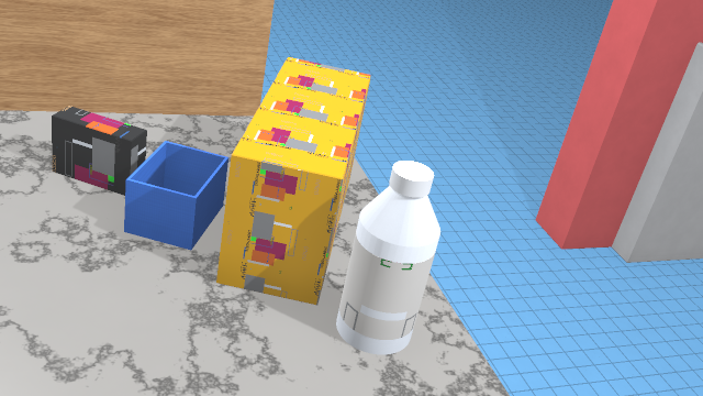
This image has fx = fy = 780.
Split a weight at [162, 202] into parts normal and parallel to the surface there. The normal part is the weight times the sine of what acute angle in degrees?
about 0 deg
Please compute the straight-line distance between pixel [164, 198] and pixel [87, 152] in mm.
about 115mm
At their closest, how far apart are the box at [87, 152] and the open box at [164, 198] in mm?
about 17mm
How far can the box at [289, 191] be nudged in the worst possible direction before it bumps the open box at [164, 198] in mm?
about 26mm
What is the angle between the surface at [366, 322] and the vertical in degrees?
about 0 deg
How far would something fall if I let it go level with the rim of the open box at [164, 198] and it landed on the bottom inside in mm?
about 50mm
